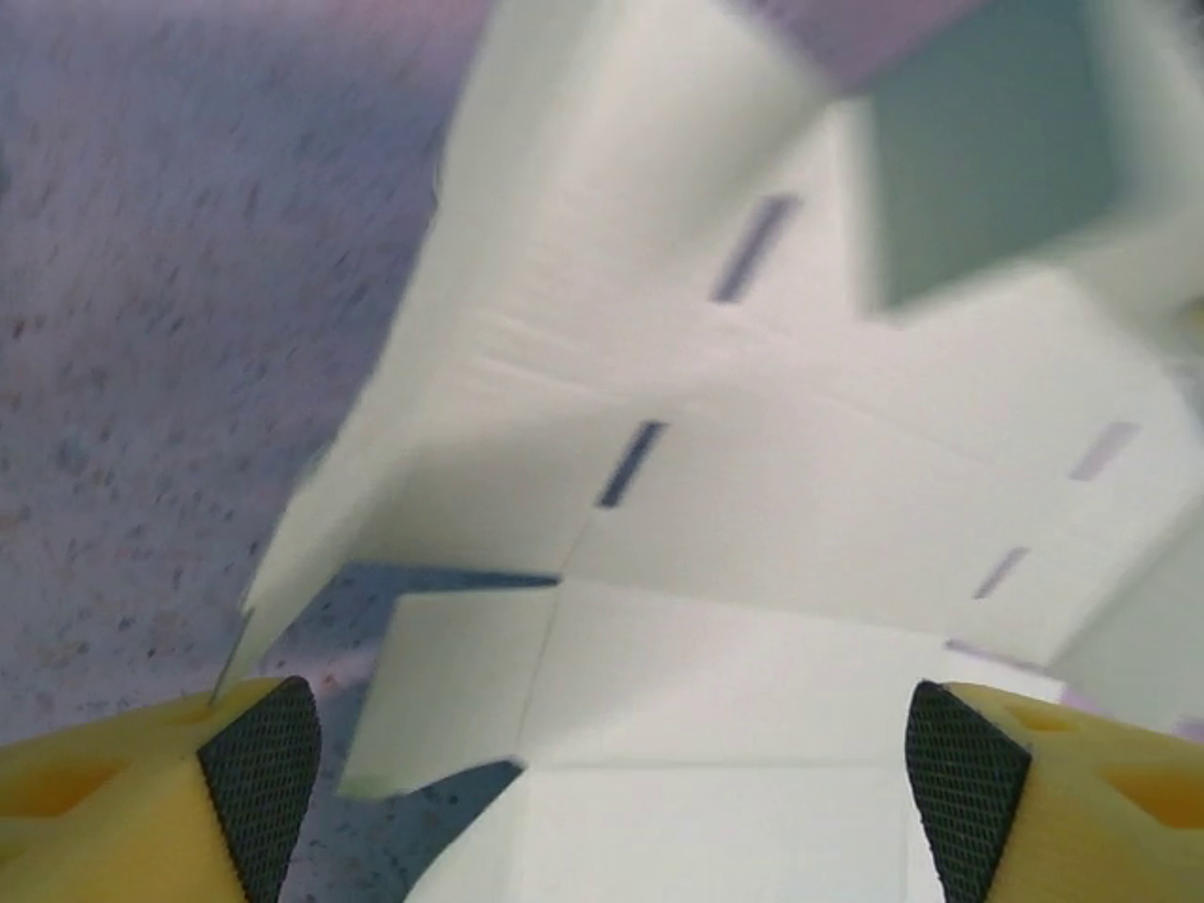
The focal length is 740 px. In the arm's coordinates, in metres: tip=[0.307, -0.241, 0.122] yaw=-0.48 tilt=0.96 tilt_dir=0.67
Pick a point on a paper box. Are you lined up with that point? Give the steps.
Paper box: pixel (753, 623)
Spot straight below the gripper: (396, 724)
Error right in the picture: about 0.083 m
Error up in the picture: about 0.026 m
Picture right, in the arm's axes = (cos(yaw), sin(yaw)) = (cos(-0.48), sin(-0.48)) = (0.887, -0.462)
Picture up, in the arm's axes = (-sin(yaw), cos(yaw)) = (0.462, 0.887)
Move = error right * picture right + error up * picture up = 0.083 * (0.887, -0.462) + 0.026 * (0.462, 0.887) = (0.086, -0.015) m
Goal = tip + move = (0.307, -0.241) + (0.086, -0.015) = (0.393, -0.256) m
Length of the move = sqrt(0.086^2 + (-0.015)^2) = 0.087 m
Lined up (within 0.02 m)? 0.087 >= 0.02, so no
